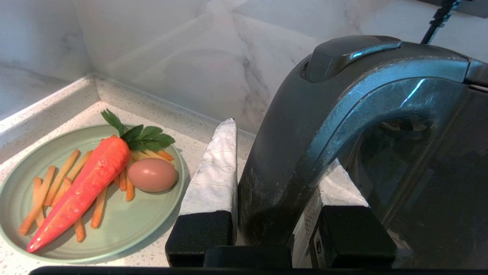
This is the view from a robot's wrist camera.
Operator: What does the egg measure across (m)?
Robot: 0.044 m
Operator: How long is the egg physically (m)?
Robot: 0.062 m
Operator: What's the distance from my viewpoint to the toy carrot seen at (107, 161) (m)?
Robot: 0.306 m
